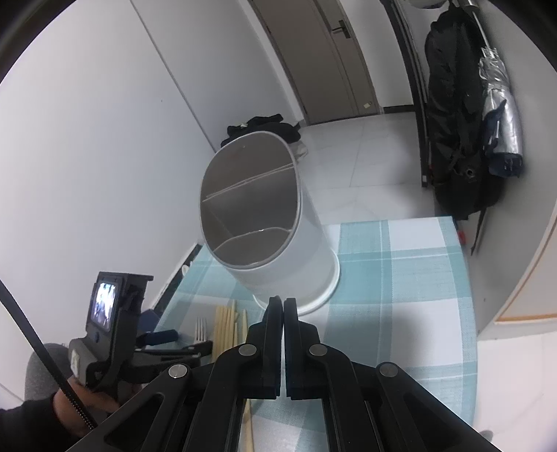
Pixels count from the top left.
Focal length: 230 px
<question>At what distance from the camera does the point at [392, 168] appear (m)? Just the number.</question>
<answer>1.187</answer>
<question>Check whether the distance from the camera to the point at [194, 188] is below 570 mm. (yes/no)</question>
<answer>no</answer>
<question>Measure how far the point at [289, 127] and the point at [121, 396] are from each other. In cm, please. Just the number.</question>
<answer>162.9</answer>
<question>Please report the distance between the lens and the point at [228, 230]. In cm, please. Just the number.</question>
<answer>24.5</answer>
